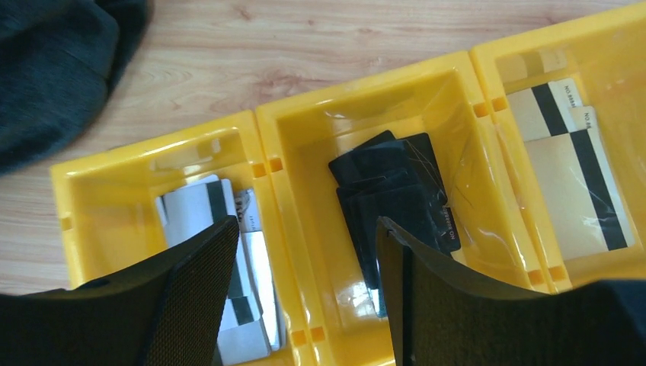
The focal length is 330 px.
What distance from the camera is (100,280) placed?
7.6 cm

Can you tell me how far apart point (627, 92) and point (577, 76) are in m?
0.036

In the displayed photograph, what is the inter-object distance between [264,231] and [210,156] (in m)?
0.073

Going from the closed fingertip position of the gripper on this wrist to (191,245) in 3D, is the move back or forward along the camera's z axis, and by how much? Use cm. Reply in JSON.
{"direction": "back", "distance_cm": 4.4}

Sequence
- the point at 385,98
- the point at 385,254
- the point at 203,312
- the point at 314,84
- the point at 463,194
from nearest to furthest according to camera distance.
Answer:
the point at 203,312
the point at 385,254
the point at 385,98
the point at 463,194
the point at 314,84

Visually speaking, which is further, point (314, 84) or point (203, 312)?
point (314, 84)

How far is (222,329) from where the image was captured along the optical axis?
0.231 meters

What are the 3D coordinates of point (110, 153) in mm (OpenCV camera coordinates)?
(-117, -15, 181)

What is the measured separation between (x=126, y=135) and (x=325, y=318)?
21.5cm

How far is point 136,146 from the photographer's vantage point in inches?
7.13

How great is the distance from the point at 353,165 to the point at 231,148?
0.289 feet

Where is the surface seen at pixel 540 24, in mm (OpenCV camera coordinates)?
(171, -122, 251)

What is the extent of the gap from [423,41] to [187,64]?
7.50 inches

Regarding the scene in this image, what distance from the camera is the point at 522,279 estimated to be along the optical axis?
0.532 feet

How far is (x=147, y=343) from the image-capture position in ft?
0.235

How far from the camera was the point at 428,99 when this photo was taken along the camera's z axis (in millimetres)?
214

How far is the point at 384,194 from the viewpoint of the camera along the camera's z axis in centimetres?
23.6

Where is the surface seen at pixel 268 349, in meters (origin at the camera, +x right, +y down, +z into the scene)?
(-0.036, 0.118, 0.228)

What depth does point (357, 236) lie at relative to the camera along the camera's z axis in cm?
23.3

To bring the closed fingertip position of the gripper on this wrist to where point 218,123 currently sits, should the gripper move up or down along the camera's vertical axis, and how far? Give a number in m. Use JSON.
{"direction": "up", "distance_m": 0.051}

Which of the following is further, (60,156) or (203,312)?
(60,156)

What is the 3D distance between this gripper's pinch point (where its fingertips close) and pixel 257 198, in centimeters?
4.0

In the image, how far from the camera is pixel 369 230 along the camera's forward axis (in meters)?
0.232

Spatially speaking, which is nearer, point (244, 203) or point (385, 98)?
point (385, 98)

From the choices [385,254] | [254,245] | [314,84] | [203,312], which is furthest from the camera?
[314,84]

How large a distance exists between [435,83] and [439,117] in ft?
0.116

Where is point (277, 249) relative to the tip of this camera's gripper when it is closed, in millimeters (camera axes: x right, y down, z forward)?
(-16, 16, 22)
